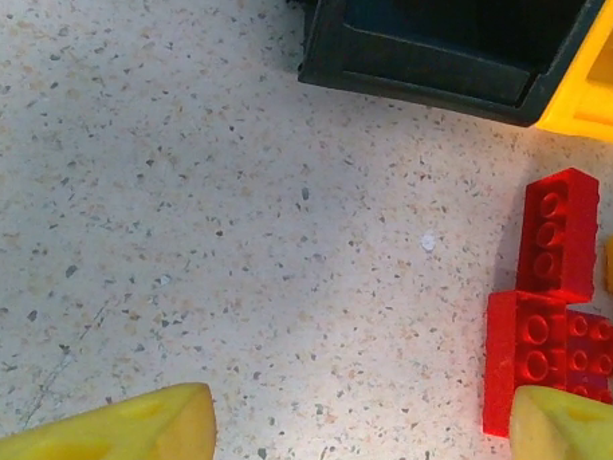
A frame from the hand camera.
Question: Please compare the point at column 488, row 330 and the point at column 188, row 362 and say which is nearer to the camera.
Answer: The point at column 188, row 362

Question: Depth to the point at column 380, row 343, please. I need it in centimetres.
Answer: 22.6 cm

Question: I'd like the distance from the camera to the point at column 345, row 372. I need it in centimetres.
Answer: 21.8 cm

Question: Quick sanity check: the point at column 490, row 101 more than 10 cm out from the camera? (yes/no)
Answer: Yes

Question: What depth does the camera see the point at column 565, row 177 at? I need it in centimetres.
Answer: 25.1 cm

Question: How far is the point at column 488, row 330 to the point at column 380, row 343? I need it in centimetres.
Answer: 5.4 cm

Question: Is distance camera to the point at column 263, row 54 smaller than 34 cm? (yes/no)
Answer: Yes

